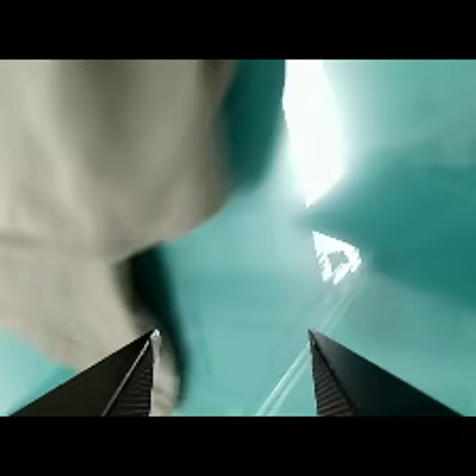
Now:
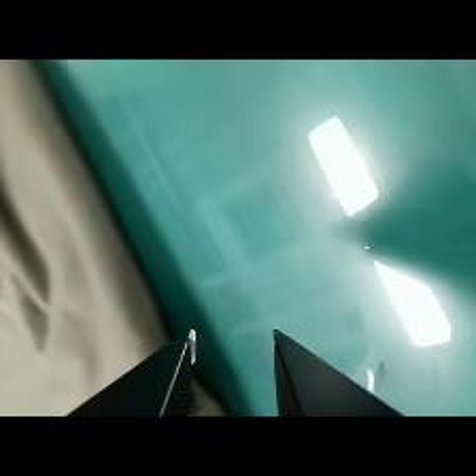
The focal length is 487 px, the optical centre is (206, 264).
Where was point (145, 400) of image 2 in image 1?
on the gripper
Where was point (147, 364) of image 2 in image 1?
on the gripper
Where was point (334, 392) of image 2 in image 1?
on the gripper
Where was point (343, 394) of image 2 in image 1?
on the gripper
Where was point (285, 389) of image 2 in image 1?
on the gripper
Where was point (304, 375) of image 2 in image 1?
on the gripper
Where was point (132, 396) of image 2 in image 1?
on the gripper
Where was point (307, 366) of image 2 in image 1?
on the gripper
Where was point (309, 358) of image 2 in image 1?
on the gripper
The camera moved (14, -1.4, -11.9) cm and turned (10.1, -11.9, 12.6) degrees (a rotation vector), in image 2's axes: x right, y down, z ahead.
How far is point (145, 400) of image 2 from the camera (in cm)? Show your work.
Same point in image 1: it moves with the camera, so can't triangulate
Depth ≈ 11.4 cm
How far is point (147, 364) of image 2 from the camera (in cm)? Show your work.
Same point in image 1: it moves with the camera, so can't triangulate
Depth ≈ 13.7 cm
